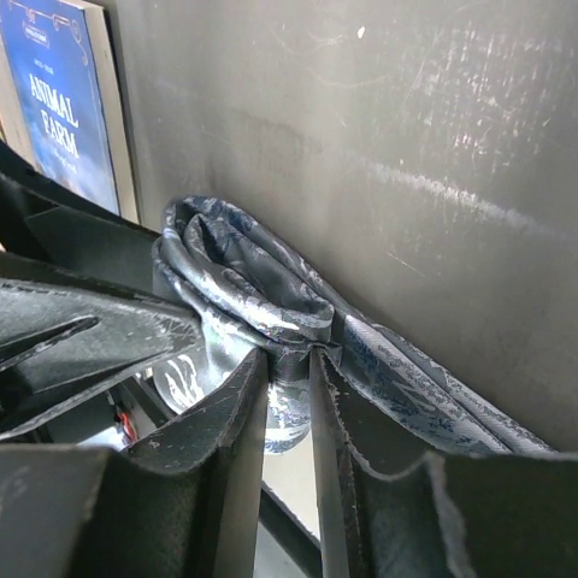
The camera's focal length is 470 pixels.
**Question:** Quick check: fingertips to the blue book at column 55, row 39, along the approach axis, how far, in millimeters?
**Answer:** 151

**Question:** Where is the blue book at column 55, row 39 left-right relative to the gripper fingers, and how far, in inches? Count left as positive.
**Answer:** 4.3

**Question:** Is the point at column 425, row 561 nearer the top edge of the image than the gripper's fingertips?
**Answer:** no

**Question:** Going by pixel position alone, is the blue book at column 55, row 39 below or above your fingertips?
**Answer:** above

